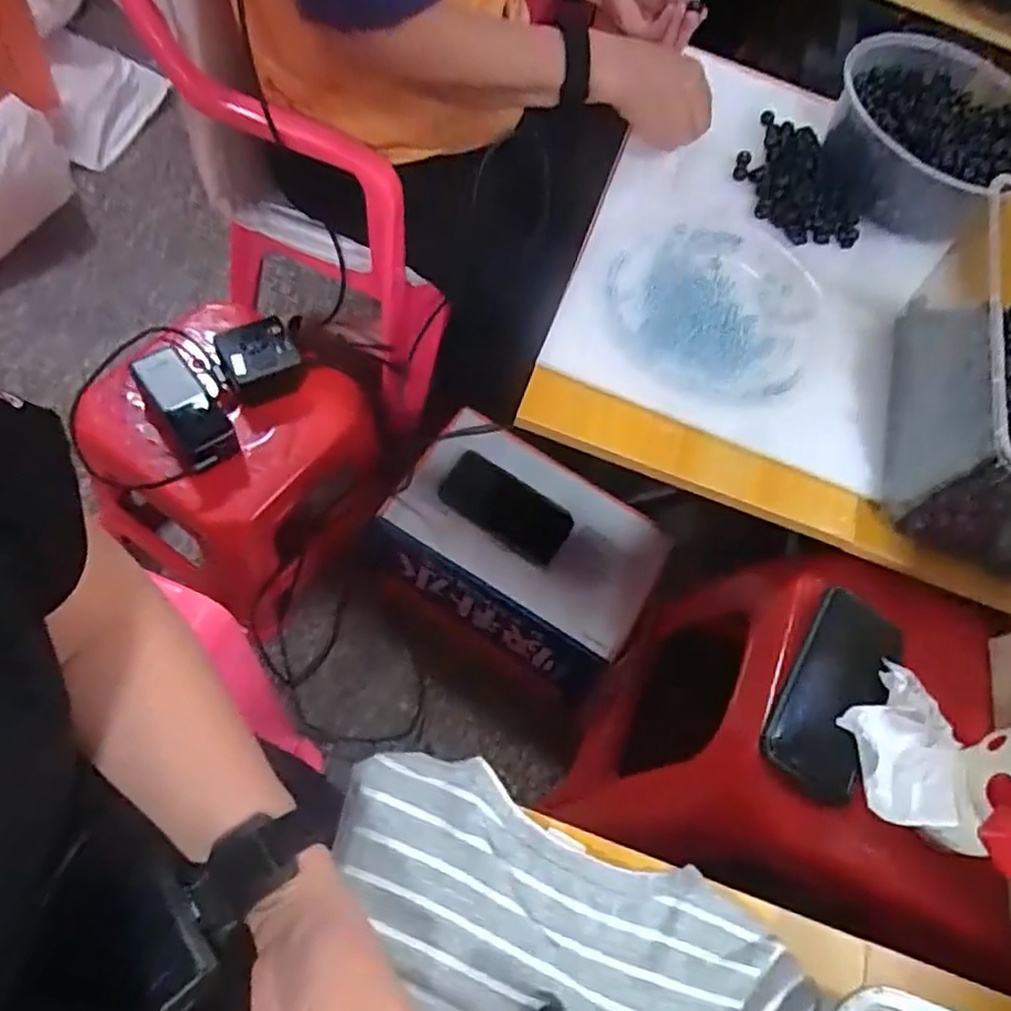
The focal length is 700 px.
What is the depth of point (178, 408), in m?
0.72
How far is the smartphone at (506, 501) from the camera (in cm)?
89.0
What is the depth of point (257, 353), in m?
0.77
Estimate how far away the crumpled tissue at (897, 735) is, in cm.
52.8
